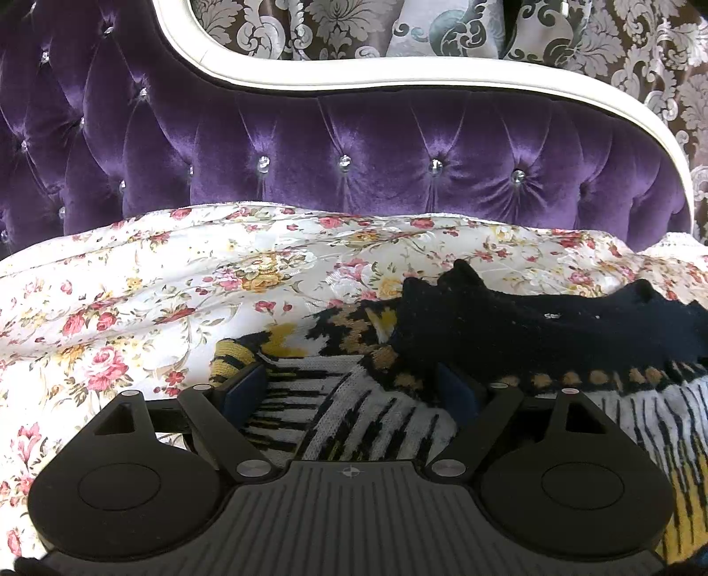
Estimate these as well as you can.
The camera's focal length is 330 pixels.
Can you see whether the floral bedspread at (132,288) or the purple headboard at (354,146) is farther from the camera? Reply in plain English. I'd go with the purple headboard.
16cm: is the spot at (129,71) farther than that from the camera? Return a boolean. True
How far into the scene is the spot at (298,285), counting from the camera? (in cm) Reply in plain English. Looks like 19.6cm.
